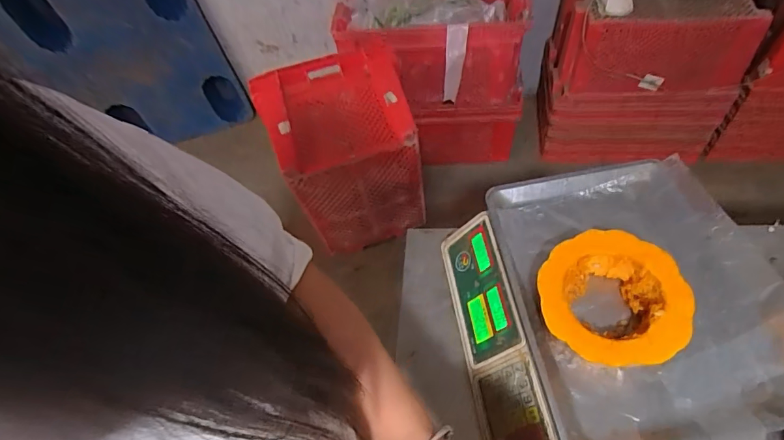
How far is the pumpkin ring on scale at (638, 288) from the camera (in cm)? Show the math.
Opposite edges: (539, 298), (695, 298)
True size: about 16.6 cm
Size in the image = 695 - 539 = 156 px
Focal length: about 420 px
Depth = focal length * true size / size in the image = 420 * 16.6 / 156 = 44.7 cm
